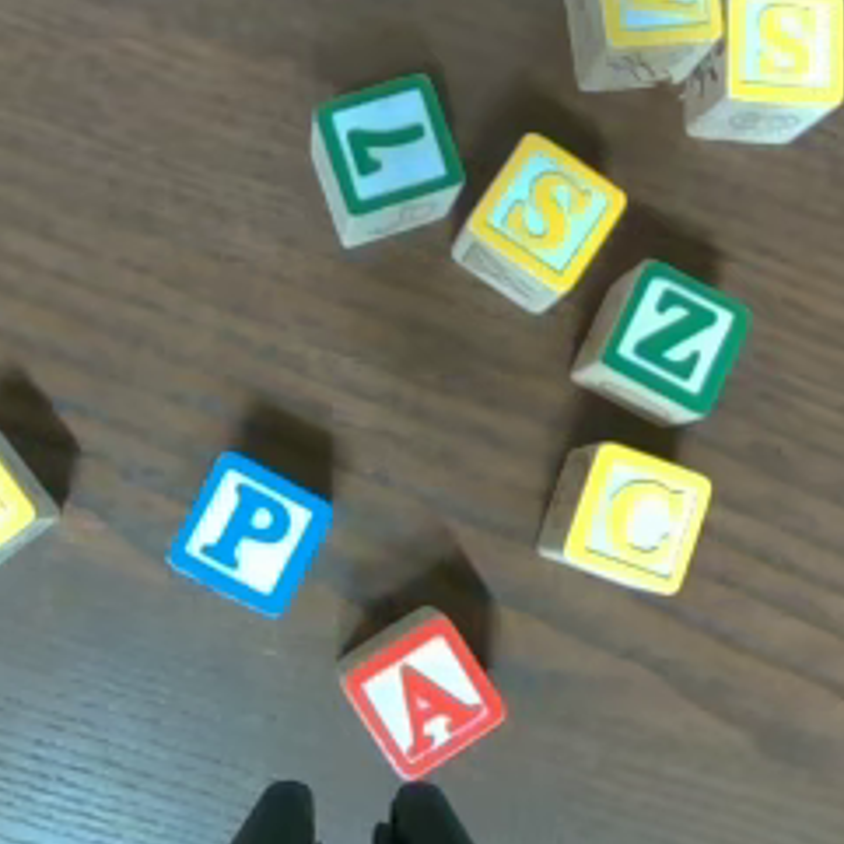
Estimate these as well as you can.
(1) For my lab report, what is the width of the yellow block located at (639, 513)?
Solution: around 3 cm
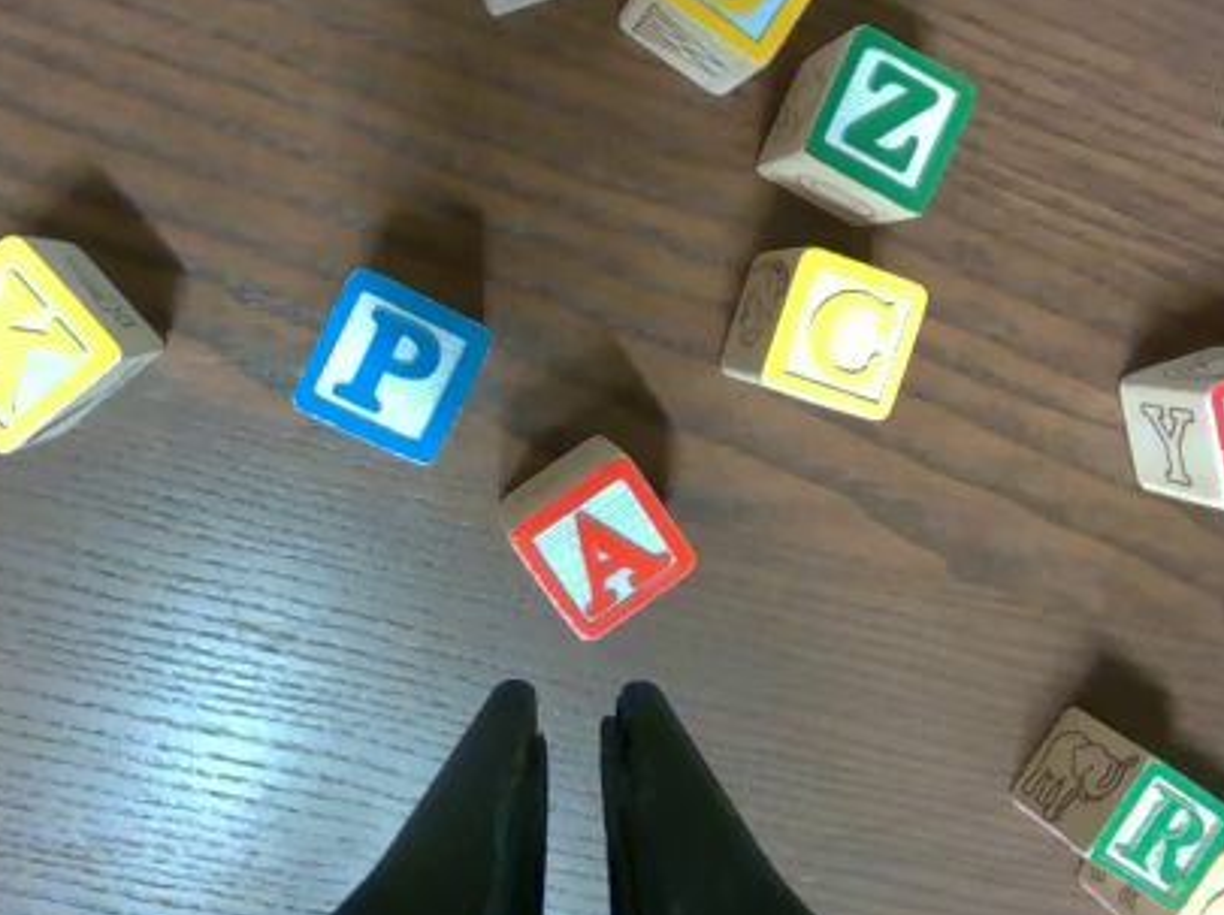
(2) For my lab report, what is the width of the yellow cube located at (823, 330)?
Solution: around 4 cm
